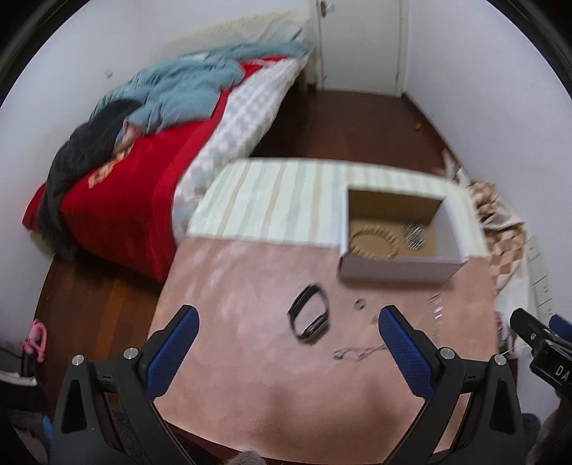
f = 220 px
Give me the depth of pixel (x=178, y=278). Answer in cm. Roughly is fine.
33
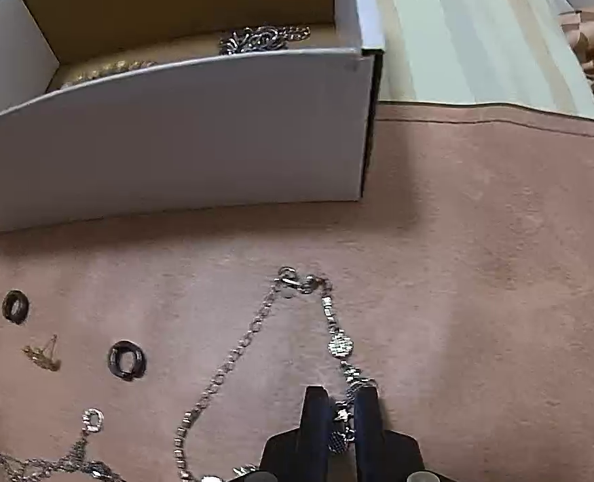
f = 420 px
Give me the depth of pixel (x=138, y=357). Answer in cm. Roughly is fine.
13
